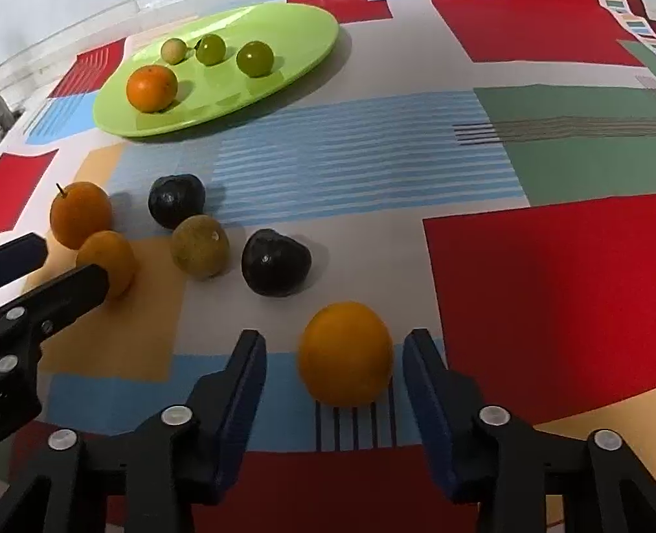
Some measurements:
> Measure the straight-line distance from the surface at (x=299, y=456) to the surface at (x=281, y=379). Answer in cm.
3.1 centimeters
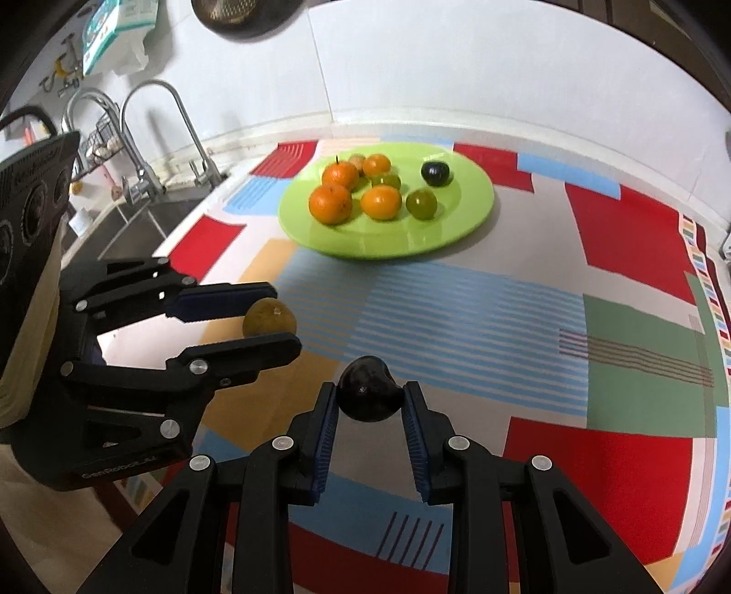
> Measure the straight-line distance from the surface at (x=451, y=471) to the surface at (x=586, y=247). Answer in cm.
25.4 centimeters
